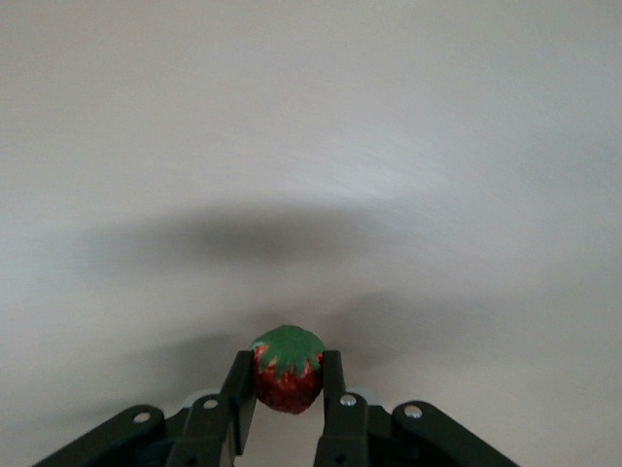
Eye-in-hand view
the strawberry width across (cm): 2.5
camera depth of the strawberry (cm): 13.8
